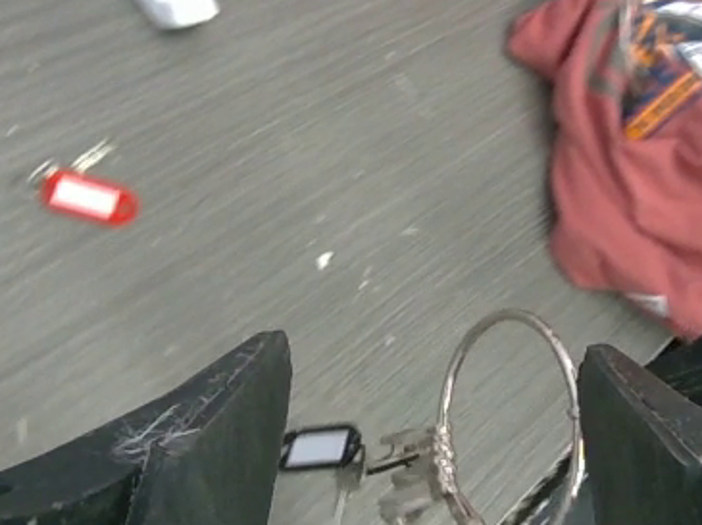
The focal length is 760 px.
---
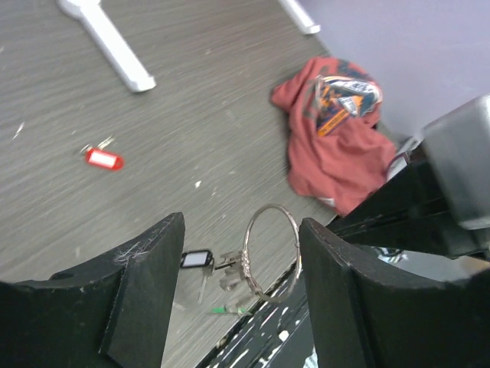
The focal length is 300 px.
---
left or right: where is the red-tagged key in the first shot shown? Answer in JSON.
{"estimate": "left"}

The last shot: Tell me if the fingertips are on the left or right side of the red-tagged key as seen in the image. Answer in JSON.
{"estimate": "right"}

